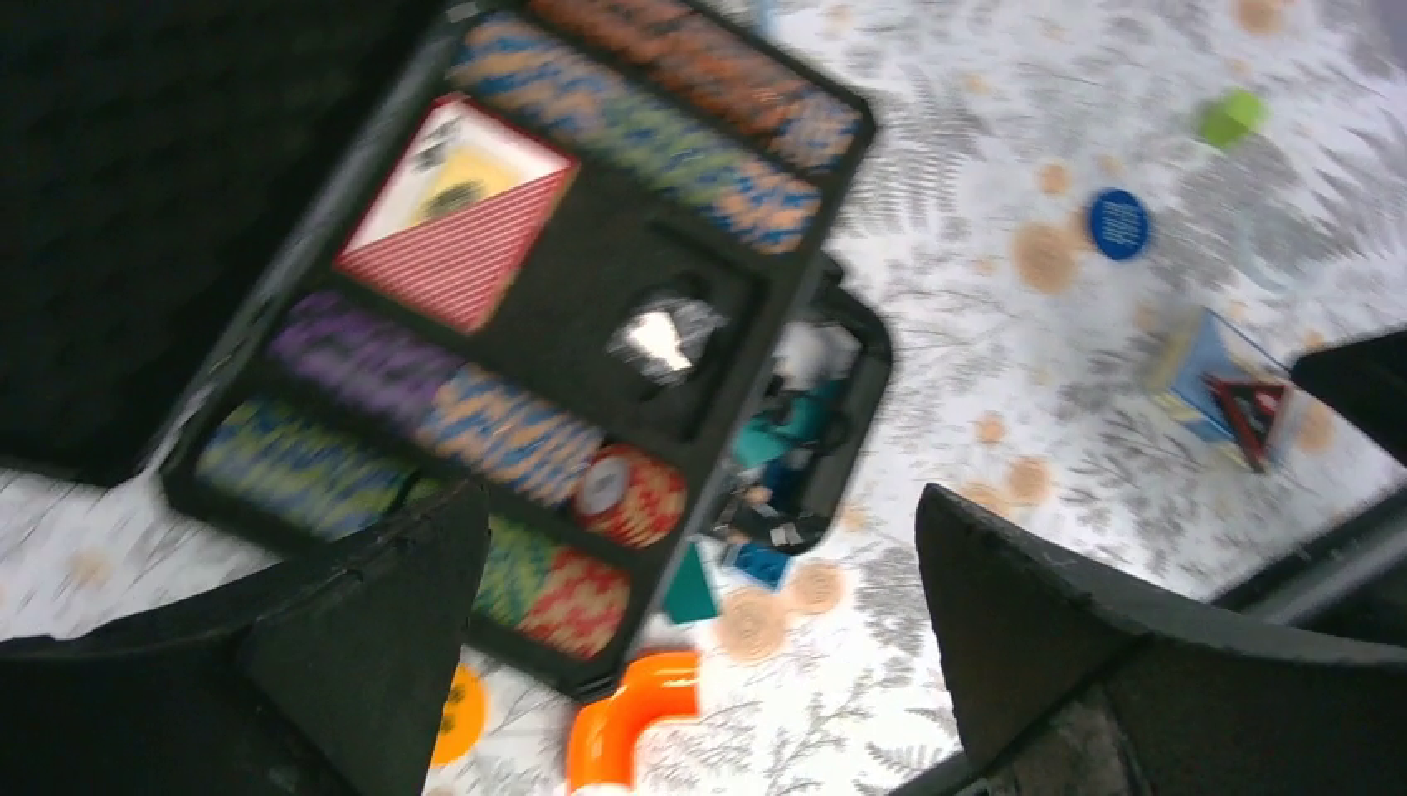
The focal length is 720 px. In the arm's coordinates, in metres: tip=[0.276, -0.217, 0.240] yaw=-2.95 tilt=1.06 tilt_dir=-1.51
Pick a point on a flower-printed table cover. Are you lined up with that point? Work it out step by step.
Flower-printed table cover: pixel (1037, 95)
Going straight down, the gripper lands at: (614, 515)
Error right in the image ≈ 0.276 m
Error up in the image ≈ 0.275 m
Image right, in the arm's axes = (cos(yaw), sin(yaw)) = (cos(-2.95), sin(-2.95)) = (-0.982, -0.190)
Image up, in the arm's axes = (-sin(yaw), cos(yaw)) = (0.190, -0.982)
Move = error right × image right + error up × image up = 0.276 × (-0.982, -0.190) + 0.275 × (0.190, -0.982) = (-0.219, -0.322) m
Target = tip + move = (0.276, -0.217) + (-0.219, -0.322) = (0.057, -0.539) m
Distance to move = √((-0.219)² + (-0.322)²) = 0.389 m
Lined up (within 0.02 m)? 0.389 ≥ 0.02, so no
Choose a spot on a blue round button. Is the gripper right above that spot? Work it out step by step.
Blue round button: pixel (1120, 224)
Going straight down, the gripper lands at: (614, 515)
Error right in the image ≈ 0.330 m
Error up in the image ≈ 0.190 m
Image right, in the arm's axes = (cos(yaw), sin(yaw)) = (cos(-2.95), sin(-2.95)) = (-0.982, -0.190)
Image up, in the arm's axes = (-sin(yaw), cos(yaw)) = (0.190, -0.982)
Move = error right × image right + error up × image up = 0.330 × (-0.982, -0.190) + 0.190 × (0.190, -0.982) = (-0.288, -0.249) m
Target = tip + move = (0.276, -0.217) + (-0.288, -0.249) = (-0.012, -0.466) m
Distance to move = √((-0.288)² + (-0.249)²) = 0.381 m
Lined up (within 0.02 m)? 0.381 ≥ 0.02, so no
